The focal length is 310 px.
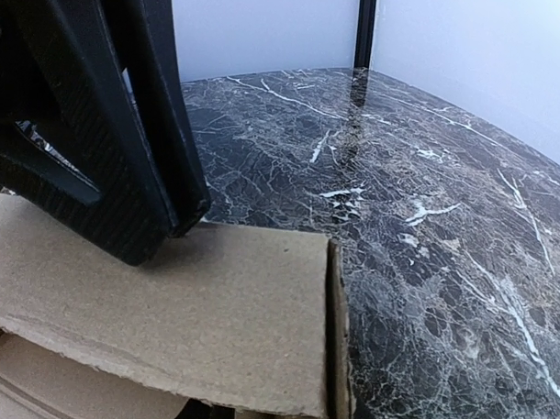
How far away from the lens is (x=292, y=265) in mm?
71

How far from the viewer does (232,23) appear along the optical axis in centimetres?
55.5

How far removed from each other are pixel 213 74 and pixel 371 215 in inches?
19.87

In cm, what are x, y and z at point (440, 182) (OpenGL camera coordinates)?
(15.5, 2.6, -27.7)

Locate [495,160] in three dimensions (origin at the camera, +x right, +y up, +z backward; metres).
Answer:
(0.271, 0.061, -0.329)

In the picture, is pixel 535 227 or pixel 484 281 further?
pixel 535 227

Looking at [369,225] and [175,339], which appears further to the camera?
[369,225]

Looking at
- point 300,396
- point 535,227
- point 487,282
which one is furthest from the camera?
point 535,227

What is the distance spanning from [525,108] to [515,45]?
0.363 feet

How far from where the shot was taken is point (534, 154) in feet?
1.20

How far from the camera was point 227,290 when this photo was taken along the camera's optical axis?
6.5 cm

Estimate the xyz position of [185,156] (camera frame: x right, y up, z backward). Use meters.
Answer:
(-0.021, 0.012, -0.067)

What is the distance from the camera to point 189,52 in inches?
21.54

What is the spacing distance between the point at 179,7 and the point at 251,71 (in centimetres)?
21.0

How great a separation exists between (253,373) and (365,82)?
0.61 meters

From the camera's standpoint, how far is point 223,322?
0.06 meters

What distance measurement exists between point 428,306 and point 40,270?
0.19 meters

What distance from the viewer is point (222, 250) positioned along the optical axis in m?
0.07

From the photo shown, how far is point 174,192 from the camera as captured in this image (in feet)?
0.23

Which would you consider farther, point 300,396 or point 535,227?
point 535,227

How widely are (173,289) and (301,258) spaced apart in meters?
0.03

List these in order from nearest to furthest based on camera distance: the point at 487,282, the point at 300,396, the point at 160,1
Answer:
the point at 300,396 < the point at 160,1 < the point at 487,282

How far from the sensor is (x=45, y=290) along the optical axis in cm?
6.0
